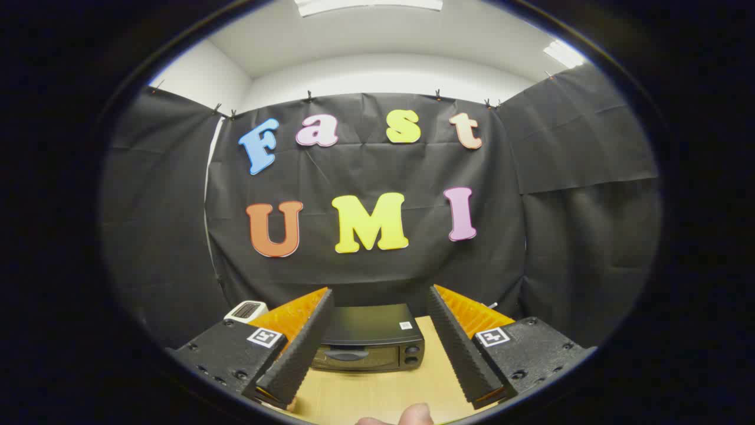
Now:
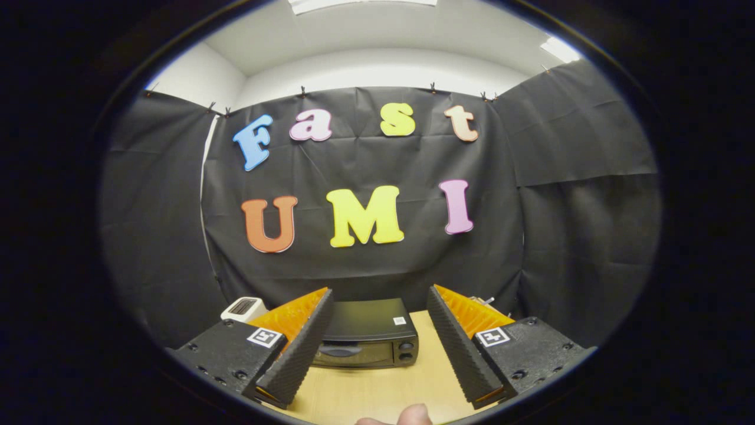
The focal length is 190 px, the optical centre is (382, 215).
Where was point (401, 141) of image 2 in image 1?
[406, 148]
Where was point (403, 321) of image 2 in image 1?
[409, 326]
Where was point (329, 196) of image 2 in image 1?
[334, 202]
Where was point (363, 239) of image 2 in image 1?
[368, 246]
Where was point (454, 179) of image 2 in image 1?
[458, 187]
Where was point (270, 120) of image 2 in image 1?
[276, 124]
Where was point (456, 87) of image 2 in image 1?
[461, 93]
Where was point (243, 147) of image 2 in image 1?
[249, 151]
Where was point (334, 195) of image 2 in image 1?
[339, 201]
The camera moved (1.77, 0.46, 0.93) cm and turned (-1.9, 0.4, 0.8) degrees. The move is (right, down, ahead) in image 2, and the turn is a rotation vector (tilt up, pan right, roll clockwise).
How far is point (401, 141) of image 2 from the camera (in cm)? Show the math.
In image 1: (406, 148)
Lens distortion: too large to triangulate
Depth ≈ 93.0 cm
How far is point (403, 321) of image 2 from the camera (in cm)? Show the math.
In image 1: (409, 326)
Lens distortion: too large to triangulate
Depth ≈ 44.3 cm
